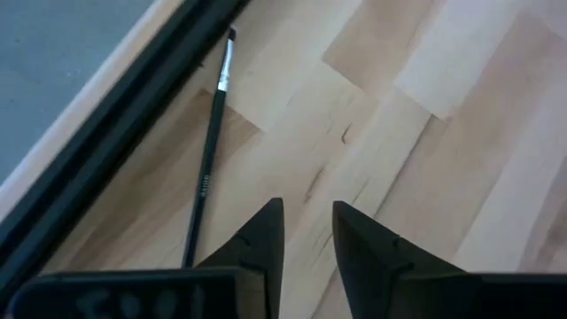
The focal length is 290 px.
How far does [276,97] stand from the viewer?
159mm

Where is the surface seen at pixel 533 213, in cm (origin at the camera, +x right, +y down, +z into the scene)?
(14.6, 3.0, 16.7)

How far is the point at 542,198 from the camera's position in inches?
6.63

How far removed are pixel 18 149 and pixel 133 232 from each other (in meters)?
0.08

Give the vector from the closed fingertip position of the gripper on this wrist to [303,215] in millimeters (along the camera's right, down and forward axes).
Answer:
(-1, 10, 44)

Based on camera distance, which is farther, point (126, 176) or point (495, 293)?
point (126, 176)

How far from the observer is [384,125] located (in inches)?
6.42

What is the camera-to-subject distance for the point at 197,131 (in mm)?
153

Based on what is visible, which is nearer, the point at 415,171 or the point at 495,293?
the point at 495,293

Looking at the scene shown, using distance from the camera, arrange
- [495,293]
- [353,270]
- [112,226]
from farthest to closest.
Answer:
[112,226] → [353,270] → [495,293]

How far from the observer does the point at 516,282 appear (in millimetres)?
36

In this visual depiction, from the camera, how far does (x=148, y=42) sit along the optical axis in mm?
140

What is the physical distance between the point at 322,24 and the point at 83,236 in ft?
0.56

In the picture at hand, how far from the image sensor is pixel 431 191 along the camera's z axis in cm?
16.2

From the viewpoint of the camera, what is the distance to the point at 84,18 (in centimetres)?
16.2

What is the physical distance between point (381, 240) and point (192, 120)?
0.12 m

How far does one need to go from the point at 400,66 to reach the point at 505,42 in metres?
0.07

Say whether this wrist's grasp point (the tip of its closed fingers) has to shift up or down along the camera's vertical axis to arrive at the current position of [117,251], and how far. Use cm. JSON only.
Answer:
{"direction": "down", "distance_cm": 2.6}

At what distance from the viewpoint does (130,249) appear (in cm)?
14.3

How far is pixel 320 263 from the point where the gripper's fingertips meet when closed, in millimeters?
56

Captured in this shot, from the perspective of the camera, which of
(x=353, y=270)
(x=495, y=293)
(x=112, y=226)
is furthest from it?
(x=112, y=226)

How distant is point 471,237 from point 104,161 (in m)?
0.20

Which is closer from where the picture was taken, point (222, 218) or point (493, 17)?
point (222, 218)

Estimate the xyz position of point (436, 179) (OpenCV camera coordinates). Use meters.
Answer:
(0.086, 0.010, 0.163)

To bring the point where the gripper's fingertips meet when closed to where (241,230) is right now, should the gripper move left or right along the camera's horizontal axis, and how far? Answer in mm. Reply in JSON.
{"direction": "left", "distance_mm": 22}

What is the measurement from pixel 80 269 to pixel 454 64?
9.17 inches

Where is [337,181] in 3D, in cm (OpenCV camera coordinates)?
(2.8, 1.0, 15.8)
